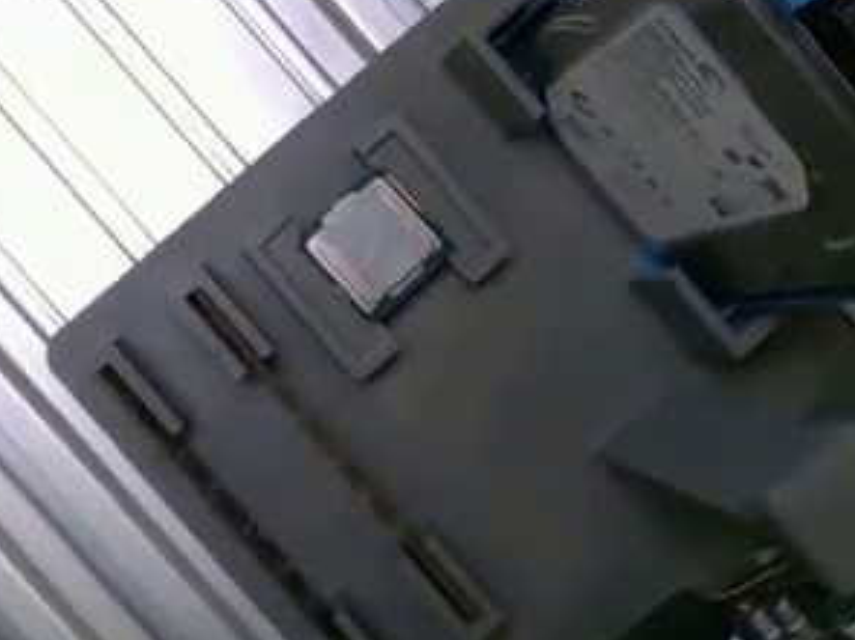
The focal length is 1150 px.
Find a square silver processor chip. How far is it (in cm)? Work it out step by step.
Position in the image: (378, 247)
Opposite edges: (336, 205), (416, 285)
Span in pixels = sqrt((416 - 336)^2 + (285 - 205)^2) = 113 px
Real span ≈ 3.5 cm
Depth = focal length * real span / span in pixels = 1150 * 3.5 / 113 = 35.6 cm
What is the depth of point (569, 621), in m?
0.373
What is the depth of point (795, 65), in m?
0.228
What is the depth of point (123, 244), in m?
0.379
